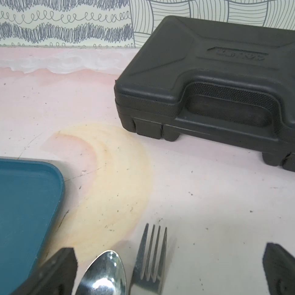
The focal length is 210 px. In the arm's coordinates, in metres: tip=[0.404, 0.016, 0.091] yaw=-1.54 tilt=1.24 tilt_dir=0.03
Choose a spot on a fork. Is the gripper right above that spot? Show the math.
Fork: pixel (149, 265)
Going straight down, the gripper lands at: (167, 292)
Offset right in the picture ≈ -0.015 m
Offset up in the picture ≈ 0.015 m
Picture right, in the arm's axes = (cos(yaw), sin(yaw)) = (cos(-1.54), sin(-1.54)) = (0.031, -1.000)
Picture up, in the arm's axes = (-sin(yaw), cos(yaw)) = (1.000, 0.031)
Move = offset right * picture right + offset up * picture up = -0.015 * (0.031, -1.000) + 0.015 * (1.000, 0.031) = (0.015, 0.015) m
Target = tip + move = (0.404, 0.016) + (0.015, 0.015) = (0.419, 0.031) m
Length of the move = sqrt(0.015^2 + 0.015^2) = 0.021 m
Lined up (within 0.02 m)? 0.021 >= 0.02, so no
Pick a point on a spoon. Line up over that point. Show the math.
Spoon: pixel (99, 287)
Going straight down, the gripper lands at: (167, 292)
Offset right in the picture ≈ -0.045 m
Offset up in the picture ≈ -0.001 m
Picture right, in the arm's axes = (cos(yaw), sin(yaw)) = (cos(-1.54), sin(-1.54)) = (0.031, -1.000)
Picture up, in the arm's axes = (-sin(yaw), cos(yaw)) = (1.000, 0.031)
Move = offset right * picture right + offset up * picture up = -0.045 * (0.031, -1.000) + (-0.001) * (1.000, 0.031) = (-0.002, 0.045) m
Target = tip + move = (0.404, 0.016) + (-0.002, 0.045) = (0.402, 0.061) m
Length of the move = sqrt((-0.002)^2 + 0.045^2) = 0.045 m
Lined up before moving (within 0.02 m)? 0.045 >= 0.02, so no
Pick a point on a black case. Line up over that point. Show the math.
Black case: pixel (242, 87)
Going straight down, the gripper lands at: (167, 292)
Offset right in the picture ≈ 0.075 m
Offset up in the picture ≈ 0.153 m
Picture right, in the arm's axes = (cos(yaw), sin(yaw)) = (cos(-1.54), sin(-1.54)) = (0.031, -1.000)
Picture up, in the arm's axes = (-sin(yaw), cos(yaw)) = (1.000, 0.031)
Move = offset right * picture right + offset up * picture up = 0.075 * (0.031, -1.000) + 0.153 * (1.000, 0.031) = (0.155, -0.070) m
Target = tip + move = (0.404, 0.016) + (0.155, -0.070) = (0.559, -0.054) m
Length of the move = sqrt(0.155^2 + (-0.070)^2) = 0.170 m
Lined up before moving (within 0.02 m)? 0.170 >= 0.02, so no
